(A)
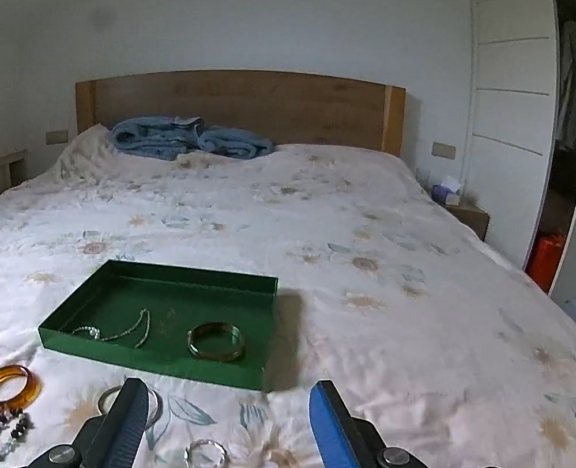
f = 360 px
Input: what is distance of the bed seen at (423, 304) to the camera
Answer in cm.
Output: 58.6
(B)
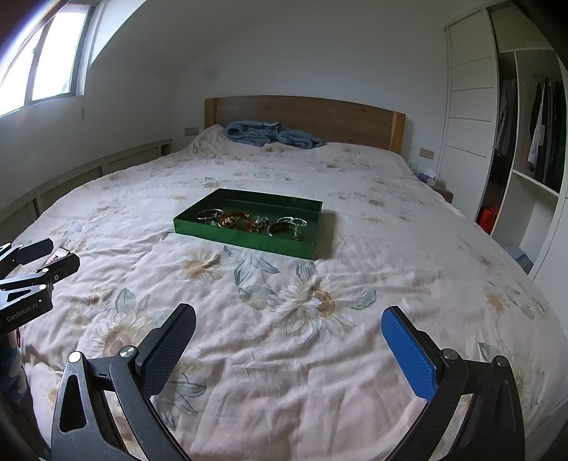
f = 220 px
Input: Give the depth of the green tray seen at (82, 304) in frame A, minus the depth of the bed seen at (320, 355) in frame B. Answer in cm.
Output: 25.0
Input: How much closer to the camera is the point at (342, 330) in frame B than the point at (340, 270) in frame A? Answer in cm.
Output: 42.2
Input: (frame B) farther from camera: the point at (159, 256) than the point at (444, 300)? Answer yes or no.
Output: yes
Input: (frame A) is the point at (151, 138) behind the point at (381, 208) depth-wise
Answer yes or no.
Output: yes
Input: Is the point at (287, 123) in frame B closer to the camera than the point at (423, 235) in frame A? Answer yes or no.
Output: no
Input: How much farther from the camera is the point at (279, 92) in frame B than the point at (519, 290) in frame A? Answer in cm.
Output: 95.5
